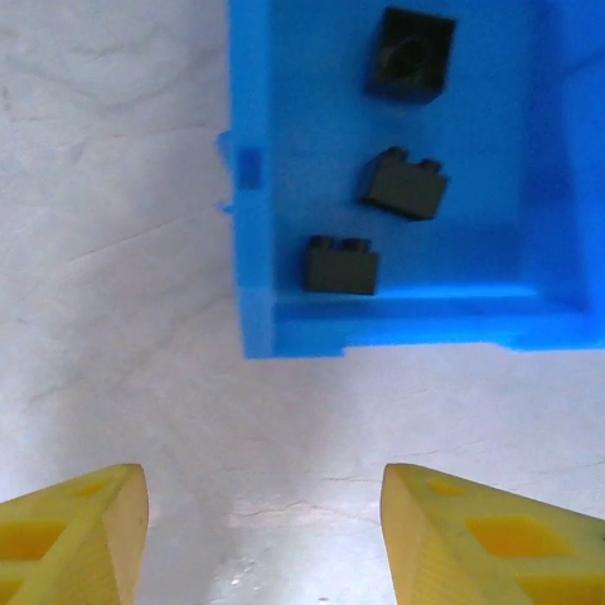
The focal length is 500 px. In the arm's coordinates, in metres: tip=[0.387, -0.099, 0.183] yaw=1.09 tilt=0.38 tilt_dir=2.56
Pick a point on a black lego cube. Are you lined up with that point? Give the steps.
Black lego cube: at (411, 59)
Going straight down, the gripper lands at: (249, 349)
Gap right in the picture ≈ 0.072 m
Gap up in the picture ≈ 0.132 m
Picture right, in the arm's axes = (cos(yaw), sin(yaw)) = (cos(1.09), sin(1.09)) = (0.462, 0.887)
Picture up, in the arm's axes = (-sin(yaw), cos(yaw)) = (-0.887, 0.462)
Move = gap right × picture right + gap up × picture up = 0.072 × (0.462, 0.887) + 0.132 × (-0.887, 0.462) = (-0.084, 0.125) m
Goal = tip + move = (0.387, -0.099) + (-0.084, 0.125) = (0.303, 0.026) m
Length of the move = √((-0.084)² + 0.125²) = 0.151 m
Lined up (within 0.02 m)? 0.151 ≥ 0.02, so no
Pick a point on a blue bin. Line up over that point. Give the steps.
Blue bin: at (542, 252)
Going straight down, the gripper lands at: (249, 349)
Gap right in the picture ≈ 0.138 m
Gap up in the picture ≈ 0.048 m
Picture right, in the arm's axes = (cos(yaw), sin(yaw)) = (cos(1.09), sin(1.09)) = (0.462, 0.887)
Picture up, in the arm's axes = (-sin(yaw), cos(yaw)) = (-0.887, 0.462)
Move = gap right × picture right + gap up × picture up = 0.138 × (0.462, 0.887) + 0.048 × (-0.887, 0.462) = (0.021, 0.145) m
Goal = tip + move = (0.387, -0.099) + (0.021, 0.145) = (0.408, 0.046) m
Length of the move = √(0.021² + 0.145²) = 0.147 m
Lined up to begin with (within 0.02 m)? 0.147 ≥ 0.02, so no
